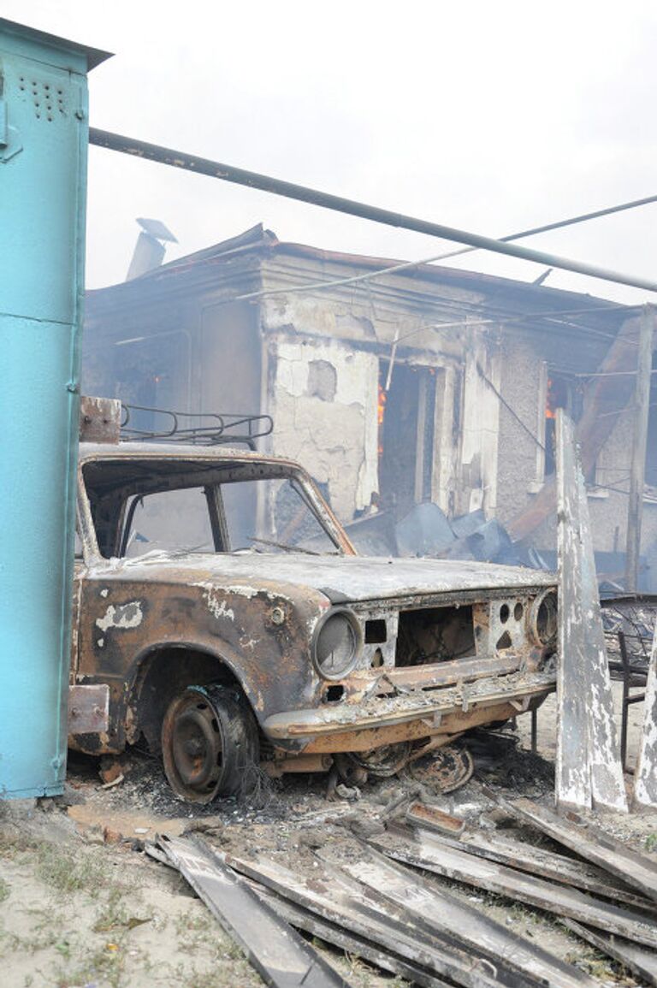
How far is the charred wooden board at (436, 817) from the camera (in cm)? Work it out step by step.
Edges: (408, 809), (465, 829)
Actual size ≈ 23.3 cm
Size in the image = √((465 - 408)² + (829 - 809)²) = 60 px
Focal length ≈ 960 px
Depth = focal length × actual size / size in the image = 960 × 23.3 / 60 = 372.8 cm
